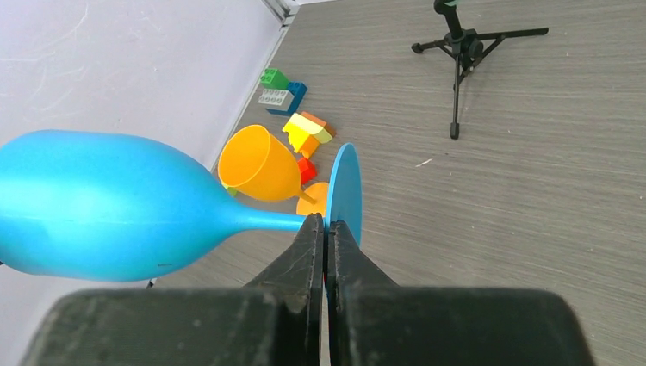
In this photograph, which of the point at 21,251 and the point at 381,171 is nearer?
the point at 21,251

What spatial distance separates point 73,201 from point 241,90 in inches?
29.35

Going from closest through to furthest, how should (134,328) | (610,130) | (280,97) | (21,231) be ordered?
(134,328) < (21,231) < (610,130) < (280,97)

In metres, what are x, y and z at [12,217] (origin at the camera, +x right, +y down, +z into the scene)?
(-0.137, 0.015, 0.167)

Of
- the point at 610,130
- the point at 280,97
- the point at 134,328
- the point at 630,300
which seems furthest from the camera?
the point at 280,97

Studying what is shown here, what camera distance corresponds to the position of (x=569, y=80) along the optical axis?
444mm

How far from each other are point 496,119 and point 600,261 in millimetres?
207

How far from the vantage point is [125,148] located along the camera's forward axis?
0.180 metres

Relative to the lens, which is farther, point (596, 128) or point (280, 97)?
point (280, 97)

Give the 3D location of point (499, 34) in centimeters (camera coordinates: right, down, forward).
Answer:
(23.2, -19.5, 48.2)

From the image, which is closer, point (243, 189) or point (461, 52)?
point (243, 189)

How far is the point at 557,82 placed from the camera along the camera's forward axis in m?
0.452

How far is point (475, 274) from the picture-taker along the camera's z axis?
411mm

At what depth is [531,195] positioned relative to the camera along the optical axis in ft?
1.358

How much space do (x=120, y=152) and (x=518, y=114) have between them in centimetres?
45.1

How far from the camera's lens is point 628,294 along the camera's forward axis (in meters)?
0.332

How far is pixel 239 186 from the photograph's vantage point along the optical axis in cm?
43.7

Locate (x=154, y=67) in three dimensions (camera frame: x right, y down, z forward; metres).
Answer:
(-0.317, -0.218, 0.711)

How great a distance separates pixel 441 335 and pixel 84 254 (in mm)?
179

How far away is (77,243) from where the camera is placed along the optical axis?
6.48 inches

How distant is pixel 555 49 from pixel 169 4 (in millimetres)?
657

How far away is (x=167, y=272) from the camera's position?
17.9 cm

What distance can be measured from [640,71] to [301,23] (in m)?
0.613
